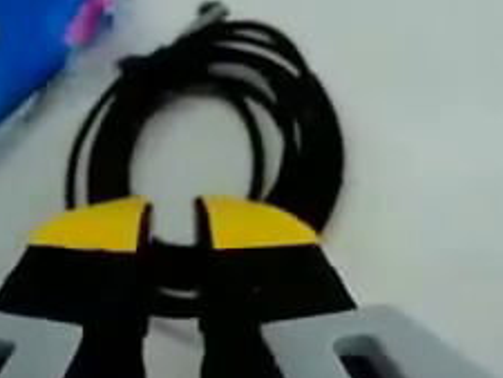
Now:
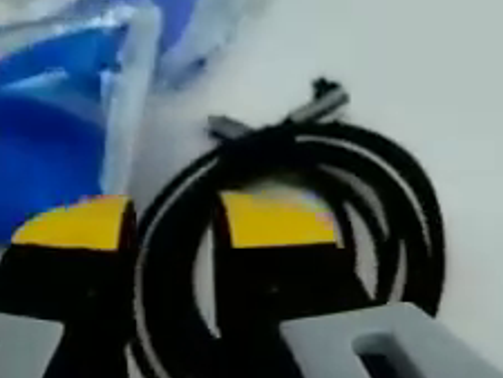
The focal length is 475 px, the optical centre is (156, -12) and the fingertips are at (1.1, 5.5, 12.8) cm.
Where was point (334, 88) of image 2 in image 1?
[215, 5]
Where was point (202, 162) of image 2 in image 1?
[113, 89]
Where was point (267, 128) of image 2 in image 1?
[162, 49]
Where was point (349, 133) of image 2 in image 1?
[236, 31]
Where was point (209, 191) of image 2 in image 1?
[123, 110]
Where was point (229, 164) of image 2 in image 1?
[136, 88]
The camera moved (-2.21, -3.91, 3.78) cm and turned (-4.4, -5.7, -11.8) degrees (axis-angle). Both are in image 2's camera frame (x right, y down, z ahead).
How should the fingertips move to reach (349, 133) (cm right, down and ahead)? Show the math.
Match in image 1: (236, 31)
Lens distortion: too large to triangulate
Depth ≈ 14.9 cm
Right of the camera ≈ 6.7 cm
Down from the camera ≈ 5.0 cm
Offset = (right, down, depth) − fingertips = (6.7, 5.0, 14.9) − (1.1, 5.5, 12.8) = (5.6, -0.5, 2.1) cm
Is that point where the fingertips would close? no
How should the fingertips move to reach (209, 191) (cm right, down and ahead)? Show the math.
Match in image 1: (123, 110)
Lens distortion: too large to triangulate
Depth ≈ 16.1 cm
Right of the camera ≈ 1.9 cm
Down from the camera ≈ 7.4 cm
Offset = (right, down, depth) − fingertips = (1.9, 7.4, 16.1) − (1.1, 5.5, 12.8) = (0.8, 1.9, 3.3) cm
Is that point where the fingertips would close? no
